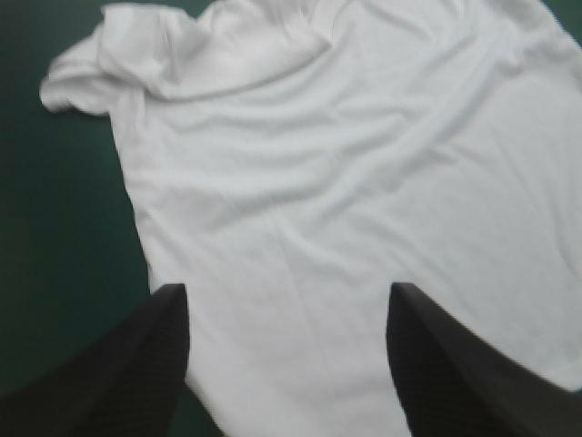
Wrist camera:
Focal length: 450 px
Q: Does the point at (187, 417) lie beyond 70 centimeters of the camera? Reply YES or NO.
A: NO.
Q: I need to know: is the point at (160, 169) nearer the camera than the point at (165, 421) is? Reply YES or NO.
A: NO.
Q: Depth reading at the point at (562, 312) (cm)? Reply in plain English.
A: The photo places the point at (562, 312) at a depth of 40.0 centimeters.
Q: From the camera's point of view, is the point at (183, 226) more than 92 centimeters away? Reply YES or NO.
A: NO.
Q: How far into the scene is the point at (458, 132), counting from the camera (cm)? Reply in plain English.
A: The camera sees the point at (458, 132) at a depth of 45.5 centimeters.
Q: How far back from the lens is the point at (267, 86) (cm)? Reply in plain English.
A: The distance from the camera to the point at (267, 86) comes out to 45.0 centimeters.
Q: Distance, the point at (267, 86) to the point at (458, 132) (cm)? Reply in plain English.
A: The direct distance between the point at (267, 86) and the point at (458, 132) works out to 19.7 centimeters.
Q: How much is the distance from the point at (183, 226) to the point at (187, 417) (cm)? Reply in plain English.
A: From the point at (183, 226) to the point at (187, 417) it is 15.8 centimeters.
